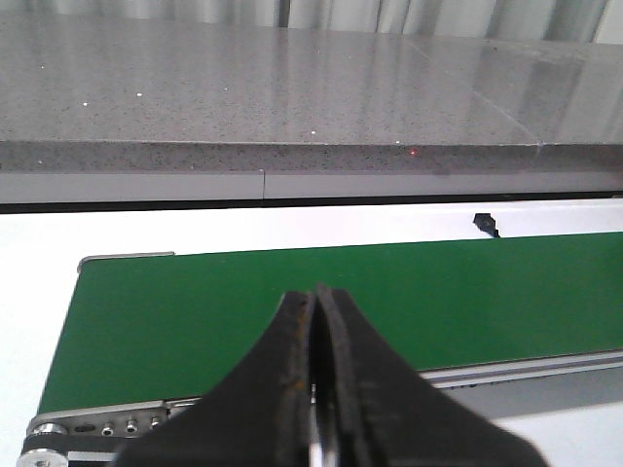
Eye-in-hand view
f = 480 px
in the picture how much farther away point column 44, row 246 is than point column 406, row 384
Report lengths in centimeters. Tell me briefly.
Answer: 45.8 centimetres, approximately.
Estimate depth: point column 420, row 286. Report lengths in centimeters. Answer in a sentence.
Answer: The camera is 42.3 centimetres from point column 420, row 286.
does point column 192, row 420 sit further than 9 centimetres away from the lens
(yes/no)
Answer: No.
